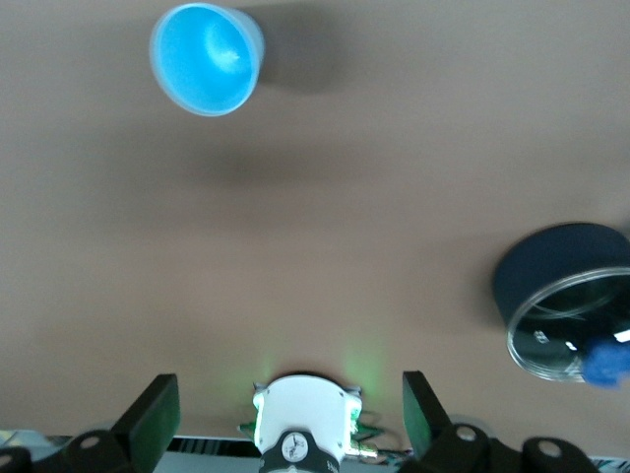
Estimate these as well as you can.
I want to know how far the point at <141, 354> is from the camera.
Roughly 0.651 meters.
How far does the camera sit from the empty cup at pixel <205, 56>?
Roughly 0.341 meters.
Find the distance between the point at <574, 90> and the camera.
Roughly 0.337 meters.
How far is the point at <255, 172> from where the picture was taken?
Roughly 0.418 meters.
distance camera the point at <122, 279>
Roughly 0.539 meters.
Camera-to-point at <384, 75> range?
Roughly 0.345 meters.
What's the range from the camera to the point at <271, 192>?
Roughly 0.431 meters.
